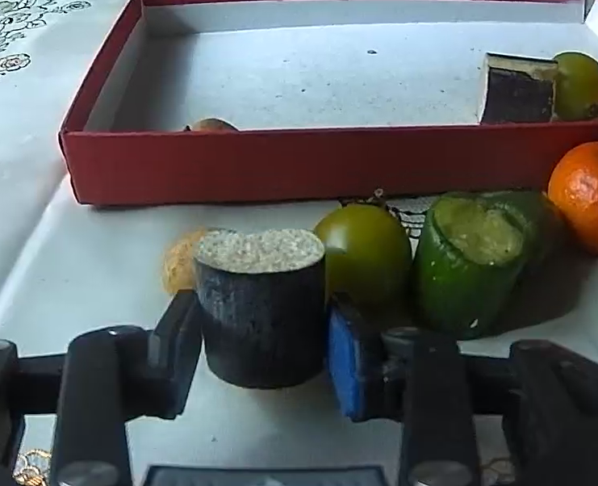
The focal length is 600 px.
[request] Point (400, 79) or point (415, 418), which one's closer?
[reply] point (415, 418)
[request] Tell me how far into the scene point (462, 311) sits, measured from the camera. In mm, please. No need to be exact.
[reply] 172
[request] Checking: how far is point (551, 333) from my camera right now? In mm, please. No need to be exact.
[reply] 180
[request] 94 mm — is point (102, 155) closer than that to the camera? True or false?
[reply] False
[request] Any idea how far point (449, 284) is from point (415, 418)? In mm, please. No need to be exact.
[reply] 94
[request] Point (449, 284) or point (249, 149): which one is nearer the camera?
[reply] point (449, 284)
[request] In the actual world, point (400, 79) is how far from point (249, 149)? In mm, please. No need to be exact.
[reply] 132
